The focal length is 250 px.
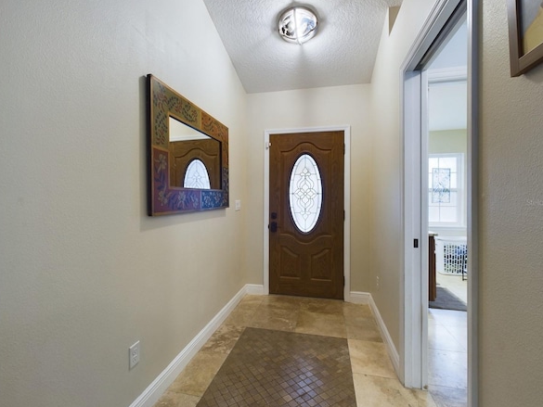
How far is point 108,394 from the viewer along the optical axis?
116 centimetres

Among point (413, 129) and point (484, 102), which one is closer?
point (484, 102)

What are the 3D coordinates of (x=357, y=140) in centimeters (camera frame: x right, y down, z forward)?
(102, -75, 298)

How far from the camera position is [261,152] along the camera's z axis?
320 cm

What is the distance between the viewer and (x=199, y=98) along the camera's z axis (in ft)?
6.70

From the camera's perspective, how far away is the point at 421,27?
135 centimetres

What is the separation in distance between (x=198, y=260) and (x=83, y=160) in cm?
121

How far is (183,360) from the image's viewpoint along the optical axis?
176 centimetres

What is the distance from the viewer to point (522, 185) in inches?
27.5

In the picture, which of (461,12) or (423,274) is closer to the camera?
(461,12)

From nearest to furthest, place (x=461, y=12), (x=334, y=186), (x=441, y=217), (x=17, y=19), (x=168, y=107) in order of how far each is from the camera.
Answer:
(x=17, y=19), (x=461, y=12), (x=168, y=107), (x=334, y=186), (x=441, y=217)

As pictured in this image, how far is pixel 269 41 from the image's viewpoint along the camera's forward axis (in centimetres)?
249

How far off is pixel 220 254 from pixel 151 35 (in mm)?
1838

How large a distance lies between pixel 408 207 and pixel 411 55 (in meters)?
0.92

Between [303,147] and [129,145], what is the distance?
2166mm

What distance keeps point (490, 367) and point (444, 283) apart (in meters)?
3.40

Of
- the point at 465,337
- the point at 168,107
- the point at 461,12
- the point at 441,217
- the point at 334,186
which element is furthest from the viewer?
the point at 441,217

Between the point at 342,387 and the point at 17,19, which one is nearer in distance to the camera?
the point at 17,19

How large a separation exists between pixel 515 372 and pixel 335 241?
7.65 feet

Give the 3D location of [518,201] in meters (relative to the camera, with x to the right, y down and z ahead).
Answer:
(0.68, -0.01, 0.71)

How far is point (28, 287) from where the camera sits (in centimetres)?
84

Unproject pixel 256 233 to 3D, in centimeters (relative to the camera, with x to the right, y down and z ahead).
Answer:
(-20, 39, 324)

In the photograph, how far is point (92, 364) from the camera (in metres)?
1.09
